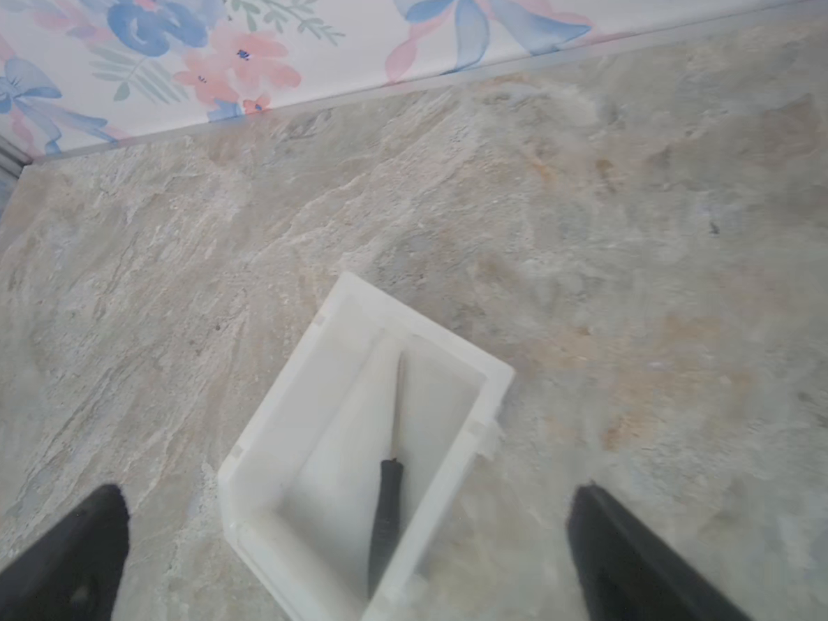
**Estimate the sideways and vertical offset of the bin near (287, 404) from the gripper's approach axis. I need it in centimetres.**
left by 5.3 cm; down by 13.1 cm

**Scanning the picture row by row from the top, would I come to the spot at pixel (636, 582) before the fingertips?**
no

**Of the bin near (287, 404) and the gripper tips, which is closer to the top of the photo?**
the bin near (287, 404)

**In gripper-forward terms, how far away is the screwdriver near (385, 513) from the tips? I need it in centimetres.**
13.6 cm

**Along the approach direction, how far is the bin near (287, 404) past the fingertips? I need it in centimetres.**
16.2 cm

